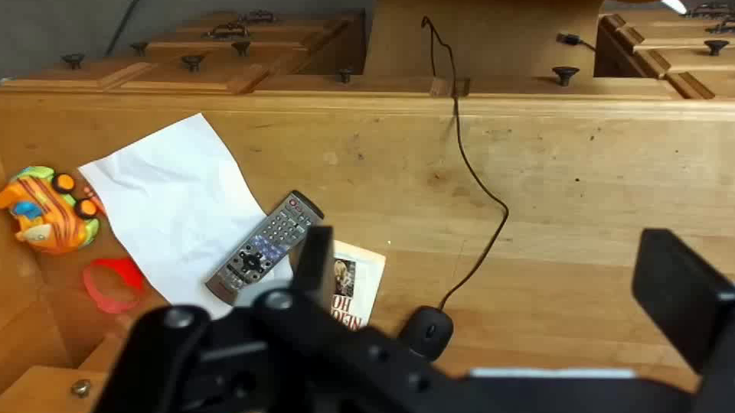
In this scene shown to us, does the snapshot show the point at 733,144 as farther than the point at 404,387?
Yes

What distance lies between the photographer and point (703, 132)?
0.561 meters

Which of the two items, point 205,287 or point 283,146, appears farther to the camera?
point 205,287

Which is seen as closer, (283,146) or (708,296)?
(708,296)

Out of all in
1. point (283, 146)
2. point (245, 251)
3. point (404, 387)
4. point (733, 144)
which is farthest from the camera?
point (245, 251)

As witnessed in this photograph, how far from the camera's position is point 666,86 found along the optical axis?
23.64 inches

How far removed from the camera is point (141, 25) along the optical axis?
1.270 m

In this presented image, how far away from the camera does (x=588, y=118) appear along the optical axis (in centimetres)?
57.7

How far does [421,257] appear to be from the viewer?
2.294ft

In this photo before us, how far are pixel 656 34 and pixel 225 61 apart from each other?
0.629 m

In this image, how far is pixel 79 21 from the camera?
4.242ft

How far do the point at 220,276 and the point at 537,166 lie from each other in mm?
424

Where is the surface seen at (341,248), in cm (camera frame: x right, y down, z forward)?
(-3.3, 5.3, 70.5)

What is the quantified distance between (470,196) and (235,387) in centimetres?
55.2

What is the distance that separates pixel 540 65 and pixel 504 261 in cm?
25.4

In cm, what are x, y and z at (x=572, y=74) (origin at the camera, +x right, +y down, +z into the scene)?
(23.4, -15.1, 63.6)

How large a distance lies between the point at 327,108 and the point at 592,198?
1.020 ft

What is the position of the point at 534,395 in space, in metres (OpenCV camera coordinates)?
(0.027, 0.031, 0.093)

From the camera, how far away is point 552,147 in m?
0.599

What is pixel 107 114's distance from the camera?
0.696 metres

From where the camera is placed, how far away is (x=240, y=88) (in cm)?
67.8

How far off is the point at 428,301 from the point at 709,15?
26.79 inches

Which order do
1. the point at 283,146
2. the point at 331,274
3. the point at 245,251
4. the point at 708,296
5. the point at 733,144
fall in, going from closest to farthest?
the point at 708,296, the point at 331,274, the point at 733,144, the point at 283,146, the point at 245,251
